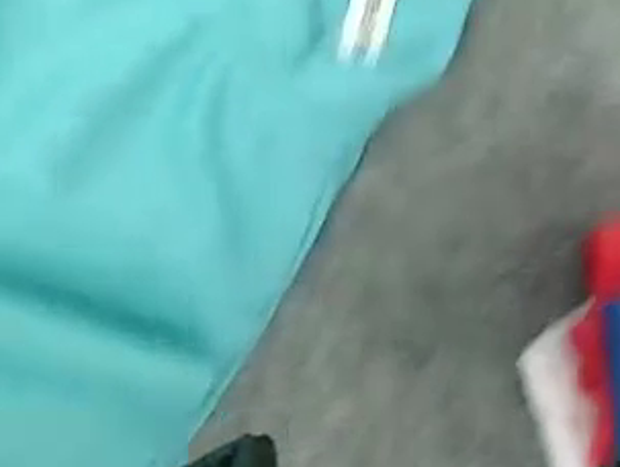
### For this image, determine the depth of the spot at pixel x=113, y=371. [centimeters] Just the number.
22.4

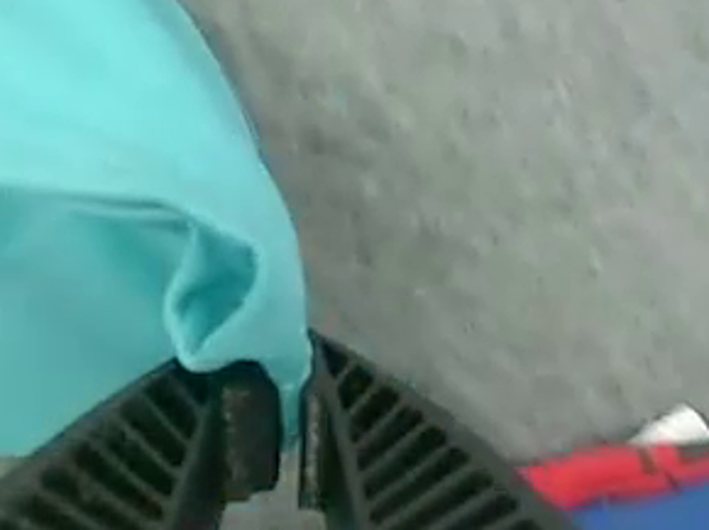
### For this image, determine the depth of the spot at pixel x=255, y=6. [centimeters] Just the number.
35.7

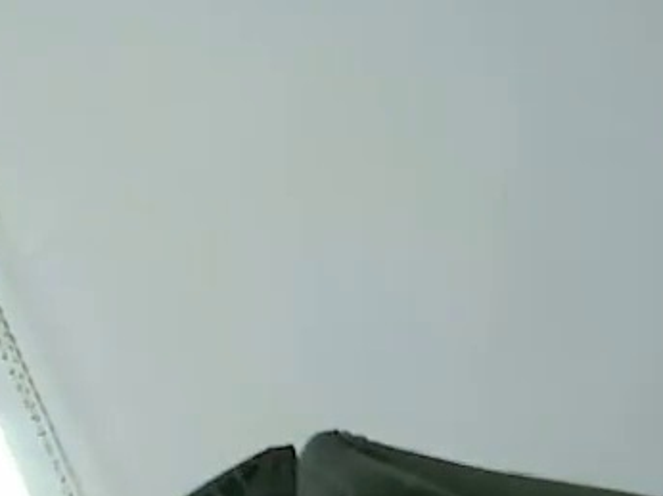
### For this image, determine the depth of the spot at pixel x=156, y=230. [centimeters] Just the number.
66.7

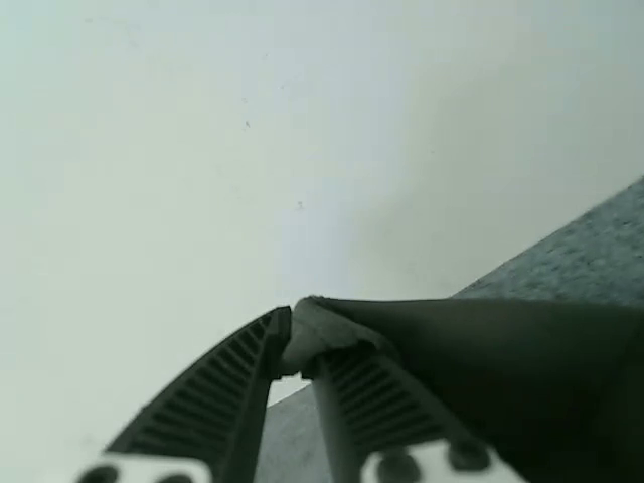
### For this image, determine the depth of the spot at pixel x=441, y=217. [centimeters] Just the number.
28.7

